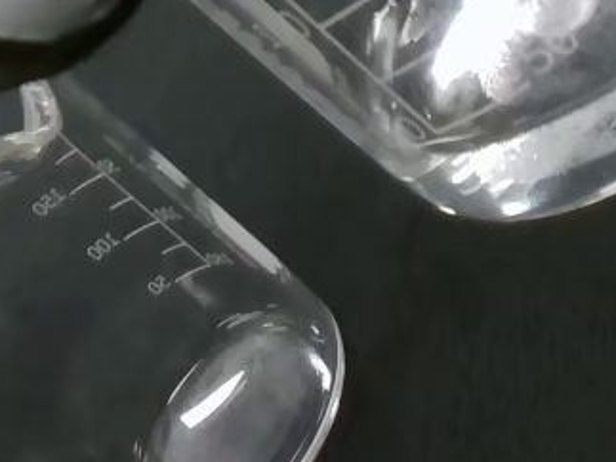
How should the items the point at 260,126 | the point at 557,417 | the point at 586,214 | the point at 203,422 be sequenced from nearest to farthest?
the point at 557,417 < the point at 586,214 < the point at 203,422 < the point at 260,126

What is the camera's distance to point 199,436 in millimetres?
253

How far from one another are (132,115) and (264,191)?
0.099 metres

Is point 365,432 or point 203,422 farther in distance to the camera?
point 203,422

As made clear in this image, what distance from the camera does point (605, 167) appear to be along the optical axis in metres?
0.222

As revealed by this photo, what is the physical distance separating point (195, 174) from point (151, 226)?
3.59 inches

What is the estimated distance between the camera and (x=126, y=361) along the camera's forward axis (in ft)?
0.800

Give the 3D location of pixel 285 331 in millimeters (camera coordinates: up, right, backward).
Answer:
(-22, -5, -253)

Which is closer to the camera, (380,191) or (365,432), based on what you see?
(365,432)

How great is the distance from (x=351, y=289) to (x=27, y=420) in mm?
74

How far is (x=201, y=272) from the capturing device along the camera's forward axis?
0.246 metres

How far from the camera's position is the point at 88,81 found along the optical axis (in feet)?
1.407

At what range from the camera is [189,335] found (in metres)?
0.255

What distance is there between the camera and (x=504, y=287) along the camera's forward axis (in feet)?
0.737

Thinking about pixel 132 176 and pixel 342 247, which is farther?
pixel 342 247

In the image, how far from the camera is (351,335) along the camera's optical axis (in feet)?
0.803

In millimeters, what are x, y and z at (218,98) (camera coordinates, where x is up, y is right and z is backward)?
(40, -27, -350)

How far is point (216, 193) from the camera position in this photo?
31.6cm

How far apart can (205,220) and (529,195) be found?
0.064 m

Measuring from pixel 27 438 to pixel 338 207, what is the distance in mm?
91

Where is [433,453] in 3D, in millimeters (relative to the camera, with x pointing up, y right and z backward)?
(-39, 22, -212)

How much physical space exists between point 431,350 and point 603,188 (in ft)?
0.145

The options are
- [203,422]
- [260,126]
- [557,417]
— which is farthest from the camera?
[260,126]
